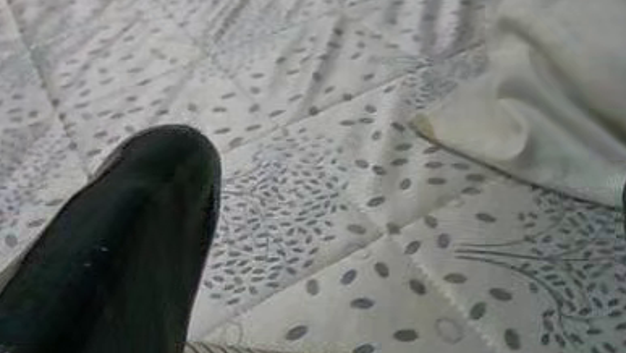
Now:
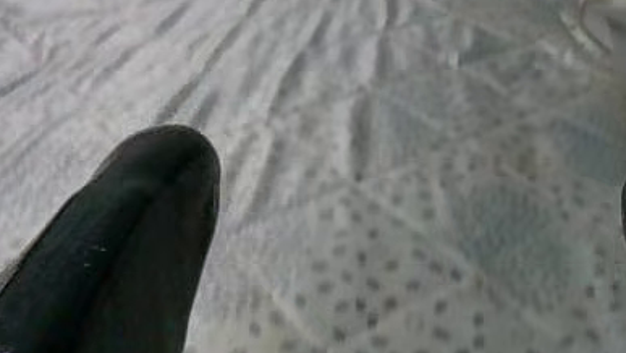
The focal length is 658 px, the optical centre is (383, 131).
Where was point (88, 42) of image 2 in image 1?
out of view
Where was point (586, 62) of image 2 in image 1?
out of view
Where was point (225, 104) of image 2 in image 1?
out of view
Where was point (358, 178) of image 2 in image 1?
hidden
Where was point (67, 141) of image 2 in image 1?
out of view
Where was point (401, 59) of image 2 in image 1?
out of view
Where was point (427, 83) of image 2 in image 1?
out of view
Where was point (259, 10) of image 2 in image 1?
out of view
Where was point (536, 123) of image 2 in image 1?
out of view
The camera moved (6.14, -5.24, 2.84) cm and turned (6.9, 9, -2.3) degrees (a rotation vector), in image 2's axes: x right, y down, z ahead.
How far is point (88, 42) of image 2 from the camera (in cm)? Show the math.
In image 1: out of view, so can't triangulate
Estimated depth: about 60.1 cm
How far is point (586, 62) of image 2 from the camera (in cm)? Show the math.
In image 1: out of view, so can't triangulate
Estimated depth: about 61.5 cm
